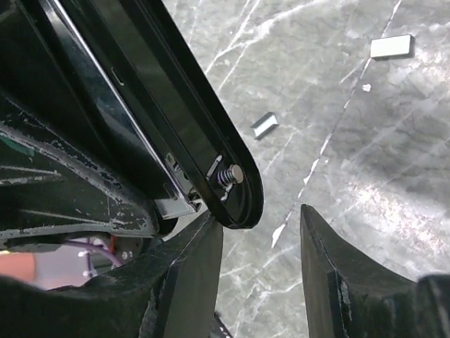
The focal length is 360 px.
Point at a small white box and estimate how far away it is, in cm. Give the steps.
Location: (397, 45)
Opposite edges: (371, 48), (412, 45)
Apparent size = sqrt((412 - 371)**2 + (48 - 45)**2) = 41 px
Physical size ~ 2.8 cm
Distance from the camera = focal length * physical size / apparent size = 360 * 2.8 / 41 = 24.6 cm
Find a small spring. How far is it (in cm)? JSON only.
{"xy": [233, 175], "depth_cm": 12.6}
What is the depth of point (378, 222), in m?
0.25
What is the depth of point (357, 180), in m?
0.26
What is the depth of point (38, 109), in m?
0.12
